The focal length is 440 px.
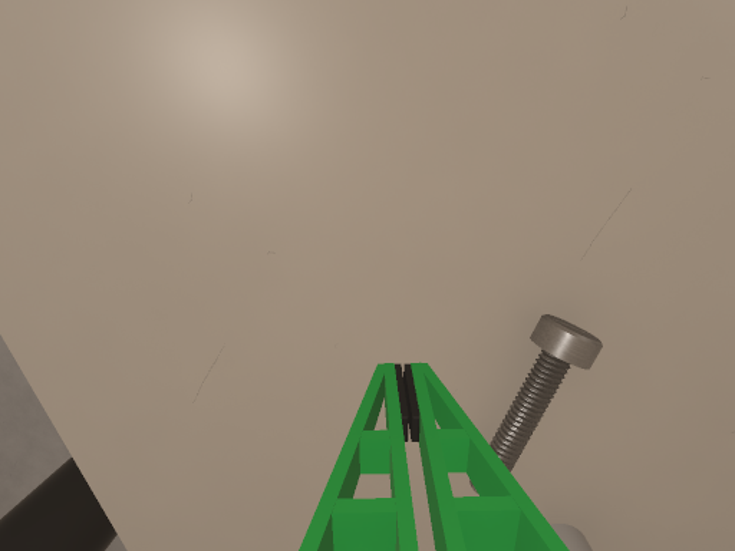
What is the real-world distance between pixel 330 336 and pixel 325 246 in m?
0.04

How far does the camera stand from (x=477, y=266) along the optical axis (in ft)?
0.56

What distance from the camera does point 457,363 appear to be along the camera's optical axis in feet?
0.59

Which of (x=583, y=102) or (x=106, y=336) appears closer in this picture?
(x=583, y=102)

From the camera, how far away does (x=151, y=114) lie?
0.535ft

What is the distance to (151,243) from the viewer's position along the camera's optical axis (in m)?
0.17

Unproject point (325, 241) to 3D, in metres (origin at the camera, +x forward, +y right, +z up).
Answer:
(0.170, -0.016, 0.013)

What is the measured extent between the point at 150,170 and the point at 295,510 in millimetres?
155

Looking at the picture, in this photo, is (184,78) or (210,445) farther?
(210,445)

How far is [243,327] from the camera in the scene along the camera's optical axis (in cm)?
17.9

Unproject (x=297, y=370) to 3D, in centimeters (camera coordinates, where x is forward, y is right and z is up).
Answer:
(18.2, -2.9, -3.9)

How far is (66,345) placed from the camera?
183mm

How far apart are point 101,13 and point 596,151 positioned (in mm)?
183

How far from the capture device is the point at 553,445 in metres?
0.18

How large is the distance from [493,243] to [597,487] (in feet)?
0.38

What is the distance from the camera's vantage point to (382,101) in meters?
0.16
